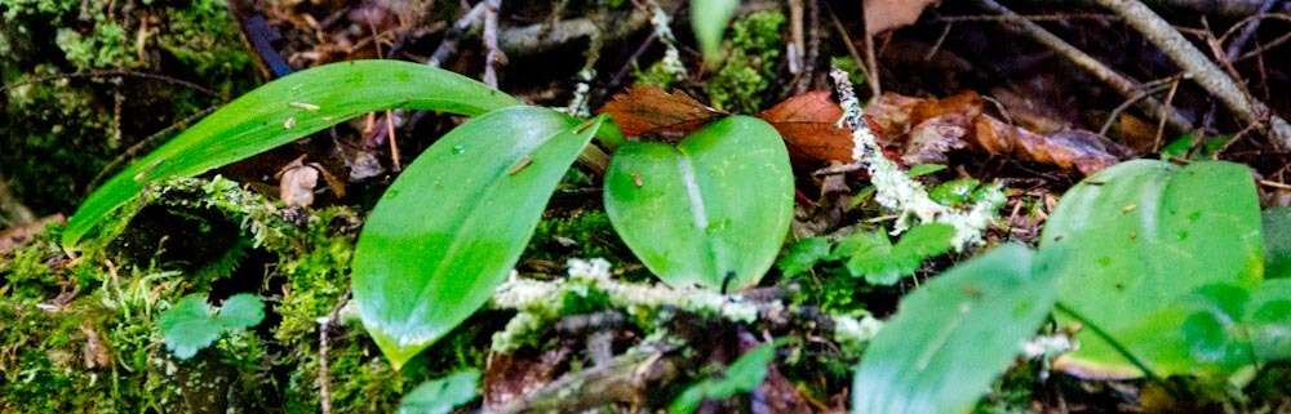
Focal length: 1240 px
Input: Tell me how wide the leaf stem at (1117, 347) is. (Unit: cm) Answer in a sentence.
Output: The estimated width of the leaf stem at (1117, 347) is 0.3 centimeters.
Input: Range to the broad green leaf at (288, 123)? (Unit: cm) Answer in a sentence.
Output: The distance from the camera to the broad green leaf at (288, 123) is 48.8 centimeters.
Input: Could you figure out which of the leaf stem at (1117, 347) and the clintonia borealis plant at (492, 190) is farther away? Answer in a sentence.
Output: Between the leaf stem at (1117, 347) and the clintonia borealis plant at (492, 190), the greater distance from the camera belongs to the clintonia borealis plant.
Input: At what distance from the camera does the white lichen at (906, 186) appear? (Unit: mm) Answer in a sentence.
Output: Along the camera's viewing axis, the white lichen at (906, 186) is 474 millimeters out.
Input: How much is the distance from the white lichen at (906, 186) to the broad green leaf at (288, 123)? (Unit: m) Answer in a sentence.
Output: From the white lichen at (906, 186) to the broad green leaf at (288, 123) it is 0.243 meters.
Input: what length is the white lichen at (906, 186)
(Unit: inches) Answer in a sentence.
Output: Tip to tip, the white lichen at (906, 186) measures about 3.4 inches.
